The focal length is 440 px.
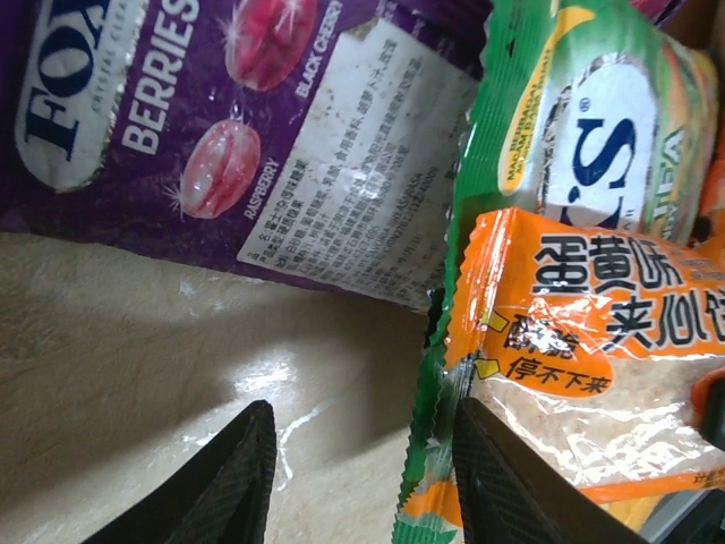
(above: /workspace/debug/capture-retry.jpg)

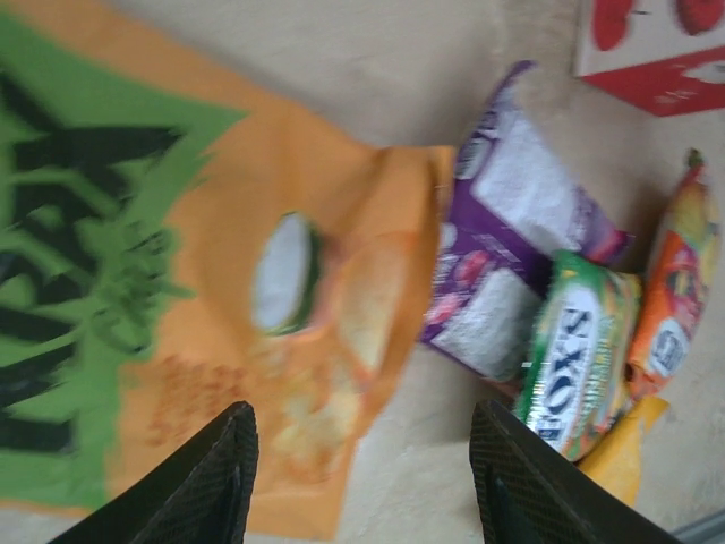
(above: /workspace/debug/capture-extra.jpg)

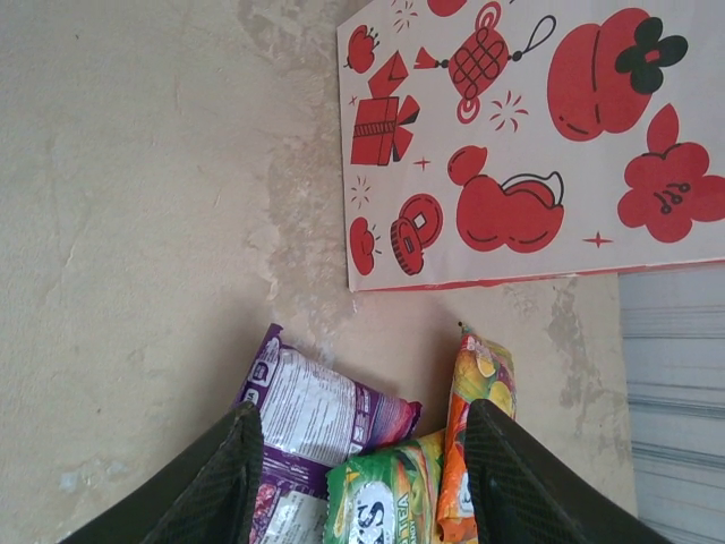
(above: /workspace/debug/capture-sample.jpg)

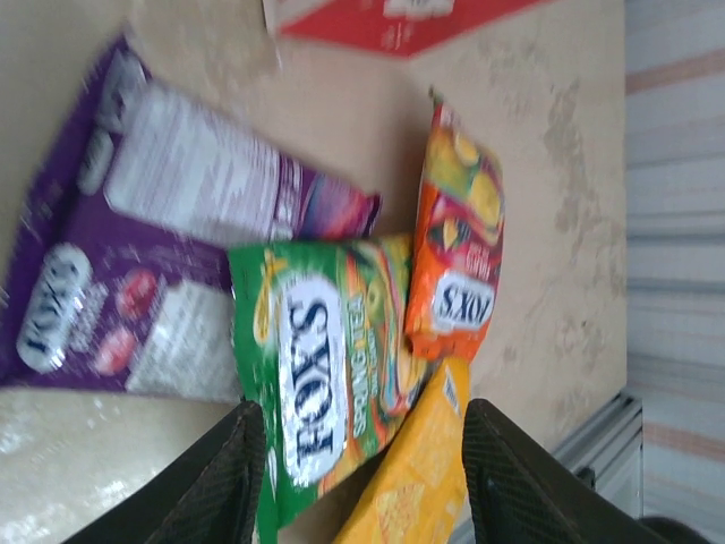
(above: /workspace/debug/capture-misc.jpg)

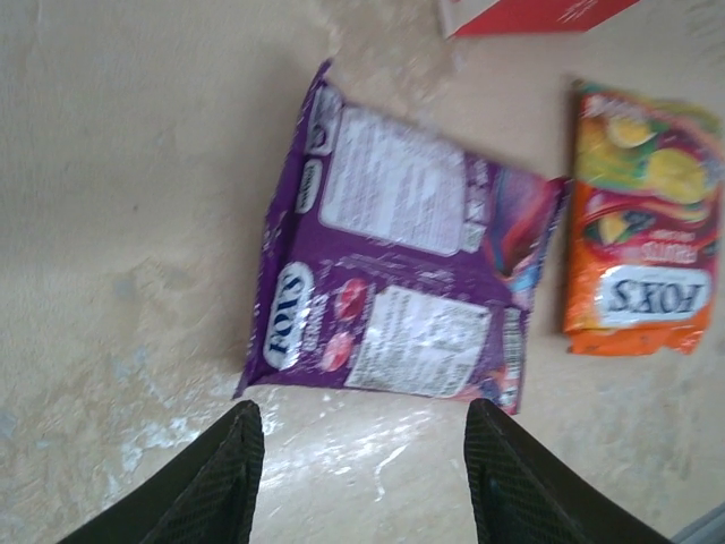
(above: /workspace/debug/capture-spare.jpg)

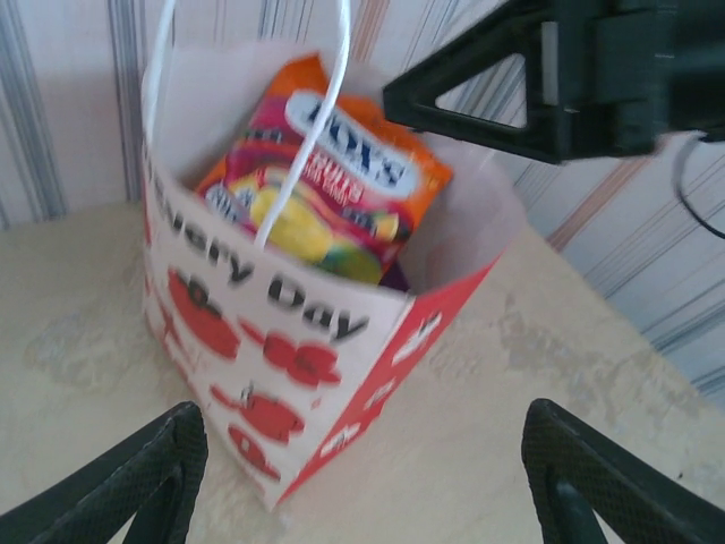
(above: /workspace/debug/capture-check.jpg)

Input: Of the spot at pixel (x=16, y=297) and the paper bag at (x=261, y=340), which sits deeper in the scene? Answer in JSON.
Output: {"answer": "spot at pixel (x=16, y=297)"}
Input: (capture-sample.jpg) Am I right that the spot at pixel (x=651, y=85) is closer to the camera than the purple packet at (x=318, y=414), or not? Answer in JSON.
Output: {"answer": true}
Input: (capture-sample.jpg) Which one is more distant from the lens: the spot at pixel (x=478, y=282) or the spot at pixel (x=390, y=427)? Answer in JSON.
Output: {"answer": "spot at pixel (x=390, y=427)"}
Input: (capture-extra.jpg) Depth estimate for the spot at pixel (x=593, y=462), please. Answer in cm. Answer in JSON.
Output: {"answer_cm": 27.1}
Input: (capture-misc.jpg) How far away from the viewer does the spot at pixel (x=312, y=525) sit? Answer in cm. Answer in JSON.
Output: {"answer_cm": 25.5}
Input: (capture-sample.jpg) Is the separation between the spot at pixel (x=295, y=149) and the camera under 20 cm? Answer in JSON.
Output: {"answer": false}
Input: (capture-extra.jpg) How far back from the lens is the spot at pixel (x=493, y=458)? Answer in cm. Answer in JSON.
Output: {"answer_cm": 8.1}
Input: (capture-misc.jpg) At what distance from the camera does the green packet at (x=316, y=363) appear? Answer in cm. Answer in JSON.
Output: {"answer_cm": 20.1}
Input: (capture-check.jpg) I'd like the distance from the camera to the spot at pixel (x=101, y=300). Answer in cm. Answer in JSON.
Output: {"answer_cm": 40.6}
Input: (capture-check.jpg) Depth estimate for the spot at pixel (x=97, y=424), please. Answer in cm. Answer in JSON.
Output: {"answer_cm": 34.4}
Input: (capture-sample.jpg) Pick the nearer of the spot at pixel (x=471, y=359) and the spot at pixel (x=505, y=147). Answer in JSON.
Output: {"answer": "spot at pixel (x=505, y=147)"}
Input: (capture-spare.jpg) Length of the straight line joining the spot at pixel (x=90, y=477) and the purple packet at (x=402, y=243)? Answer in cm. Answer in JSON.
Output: {"answer_cm": 15.4}
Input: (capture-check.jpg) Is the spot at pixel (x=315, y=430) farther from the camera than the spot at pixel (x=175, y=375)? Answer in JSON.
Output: {"answer": false}
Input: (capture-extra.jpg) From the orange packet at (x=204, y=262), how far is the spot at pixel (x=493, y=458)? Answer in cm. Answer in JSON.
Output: {"answer_cm": 9.5}
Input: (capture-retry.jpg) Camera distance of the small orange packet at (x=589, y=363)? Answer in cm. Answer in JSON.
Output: {"answer_cm": 8.9}
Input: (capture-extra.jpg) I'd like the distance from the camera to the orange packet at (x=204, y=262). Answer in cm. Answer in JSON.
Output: {"answer_cm": 13.3}
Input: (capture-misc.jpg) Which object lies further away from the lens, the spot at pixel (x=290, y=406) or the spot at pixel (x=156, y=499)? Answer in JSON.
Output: {"answer": "spot at pixel (x=290, y=406)"}
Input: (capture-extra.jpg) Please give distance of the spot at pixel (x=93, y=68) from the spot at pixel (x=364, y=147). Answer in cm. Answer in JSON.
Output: {"answer_cm": 8.6}
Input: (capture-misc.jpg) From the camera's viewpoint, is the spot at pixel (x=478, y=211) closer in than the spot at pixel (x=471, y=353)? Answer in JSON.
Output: {"answer": true}
